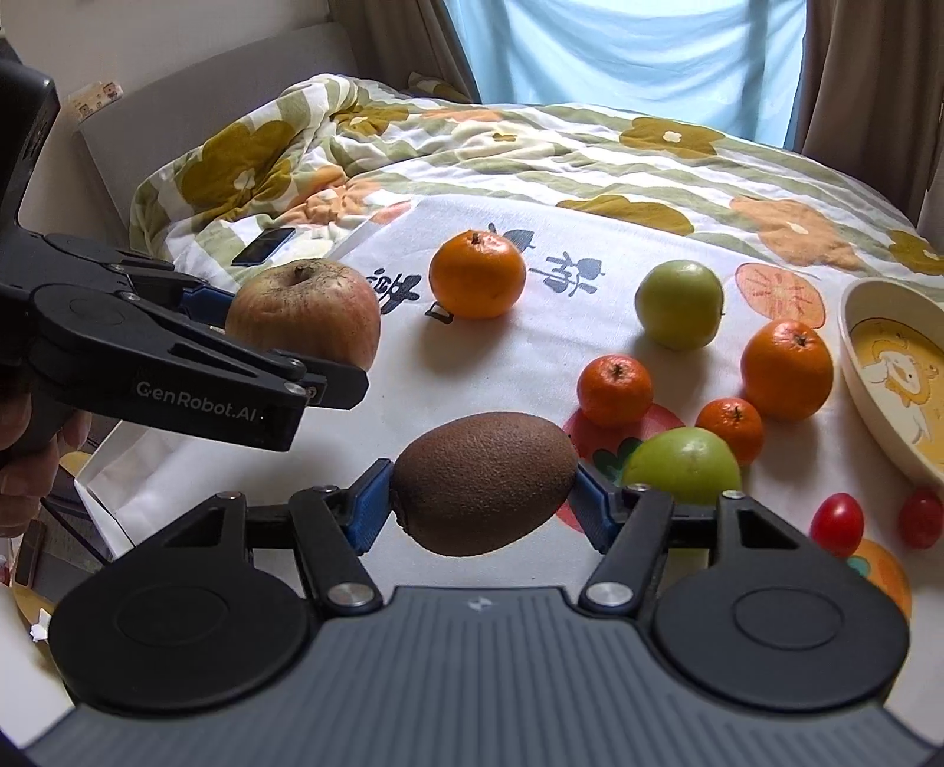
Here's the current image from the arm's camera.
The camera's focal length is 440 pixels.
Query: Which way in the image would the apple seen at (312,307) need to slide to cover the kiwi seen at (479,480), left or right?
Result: right
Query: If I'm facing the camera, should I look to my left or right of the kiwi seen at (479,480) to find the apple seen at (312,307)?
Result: right
